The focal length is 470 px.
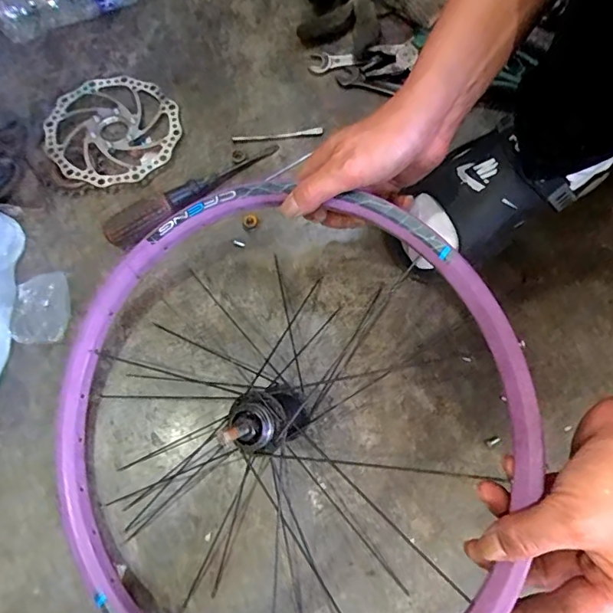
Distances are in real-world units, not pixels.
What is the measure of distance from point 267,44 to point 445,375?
0.454 m

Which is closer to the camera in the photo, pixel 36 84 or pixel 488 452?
pixel 488 452

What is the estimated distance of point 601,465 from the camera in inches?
10.29

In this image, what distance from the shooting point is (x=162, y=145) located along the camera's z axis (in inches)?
21.46

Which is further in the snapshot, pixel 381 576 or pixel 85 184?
pixel 85 184

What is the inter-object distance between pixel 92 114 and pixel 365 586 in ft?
1.928

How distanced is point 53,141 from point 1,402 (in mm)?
293

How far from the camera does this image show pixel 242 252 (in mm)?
523

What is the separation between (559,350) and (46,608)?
55.0 cm

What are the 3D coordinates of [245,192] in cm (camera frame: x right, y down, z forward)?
(-5.3, -9.9, 41.1)

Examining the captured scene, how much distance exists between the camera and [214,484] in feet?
1.505

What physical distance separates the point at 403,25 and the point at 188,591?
68.6 centimetres

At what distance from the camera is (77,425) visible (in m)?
0.454

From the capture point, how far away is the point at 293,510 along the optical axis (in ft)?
1.478

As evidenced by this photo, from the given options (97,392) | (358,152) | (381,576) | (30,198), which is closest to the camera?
(358,152)

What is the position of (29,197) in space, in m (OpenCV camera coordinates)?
(-0.314, -0.124, 0.536)

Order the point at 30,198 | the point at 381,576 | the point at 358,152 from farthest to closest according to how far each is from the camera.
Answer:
1. the point at 30,198
2. the point at 381,576
3. the point at 358,152

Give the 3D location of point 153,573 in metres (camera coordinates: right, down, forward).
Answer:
(-0.143, 0.249, 0.442)

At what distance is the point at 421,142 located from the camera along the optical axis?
35.1cm

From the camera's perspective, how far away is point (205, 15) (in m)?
0.604

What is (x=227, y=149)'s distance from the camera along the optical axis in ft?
1.835

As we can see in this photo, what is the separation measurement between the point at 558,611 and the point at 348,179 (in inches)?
12.18

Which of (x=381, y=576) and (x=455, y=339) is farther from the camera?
(x=455, y=339)
